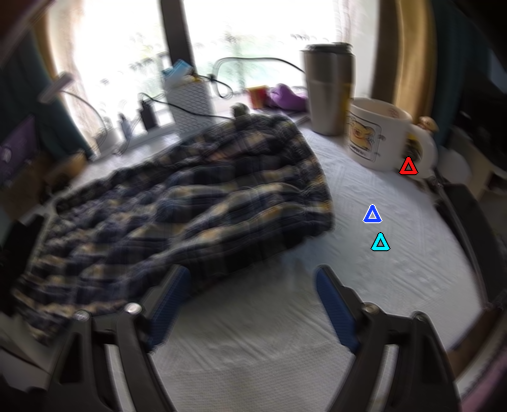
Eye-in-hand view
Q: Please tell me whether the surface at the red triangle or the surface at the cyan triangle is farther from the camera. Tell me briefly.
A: The surface at the red triangle is the more distant one.
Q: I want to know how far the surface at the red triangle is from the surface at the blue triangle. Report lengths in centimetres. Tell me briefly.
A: It comes to 10.7 cm.
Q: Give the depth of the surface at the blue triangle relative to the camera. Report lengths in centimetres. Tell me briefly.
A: It's about 17.4 cm away.
